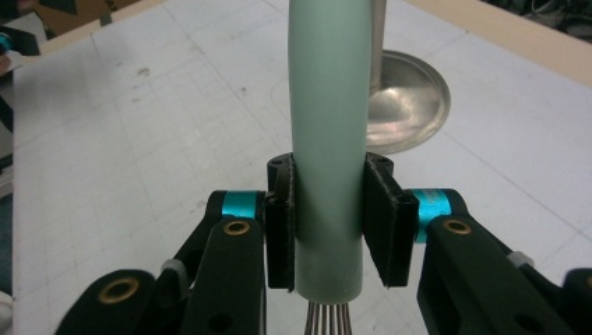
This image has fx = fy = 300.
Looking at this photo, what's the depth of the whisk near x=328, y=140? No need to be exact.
~9 centimetres

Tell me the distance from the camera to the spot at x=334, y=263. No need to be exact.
~10 centimetres

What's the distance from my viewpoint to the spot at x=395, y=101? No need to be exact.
~29 centimetres

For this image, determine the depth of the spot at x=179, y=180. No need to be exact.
~28 centimetres

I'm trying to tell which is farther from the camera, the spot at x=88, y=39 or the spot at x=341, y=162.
The spot at x=88, y=39

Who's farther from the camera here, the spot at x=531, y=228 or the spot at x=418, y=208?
The spot at x=531, y=228

